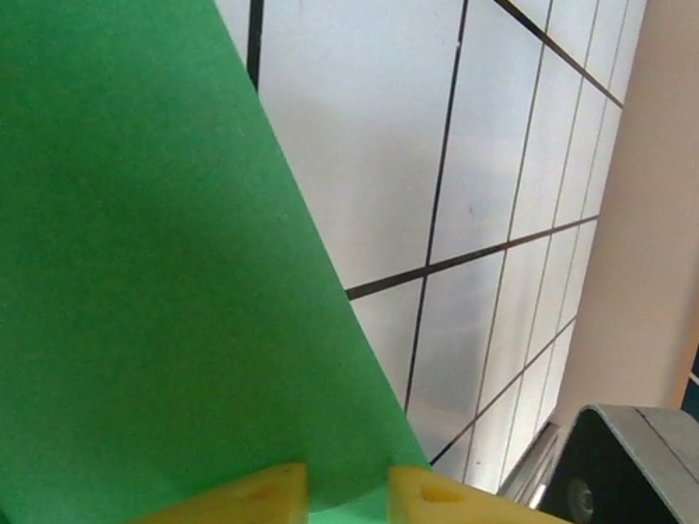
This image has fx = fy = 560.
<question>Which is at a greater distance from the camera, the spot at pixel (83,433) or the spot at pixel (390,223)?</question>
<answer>The spot at pixel (390,223).</answer>
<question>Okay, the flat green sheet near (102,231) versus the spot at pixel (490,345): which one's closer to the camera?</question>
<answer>The flat green sheet near (102,231).</answer>
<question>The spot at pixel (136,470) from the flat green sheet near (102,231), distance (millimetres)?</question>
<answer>~38 millimetres.</answer>
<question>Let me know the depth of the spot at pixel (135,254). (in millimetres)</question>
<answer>~75 millimetres.</answer>
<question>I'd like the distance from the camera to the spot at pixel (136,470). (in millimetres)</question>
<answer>~85 millimetres.</answer>
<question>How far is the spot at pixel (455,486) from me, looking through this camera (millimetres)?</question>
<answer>~80 millimetres.</answer>
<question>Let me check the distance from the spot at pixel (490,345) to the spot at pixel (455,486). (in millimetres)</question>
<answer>~237 millimetres.</answer>
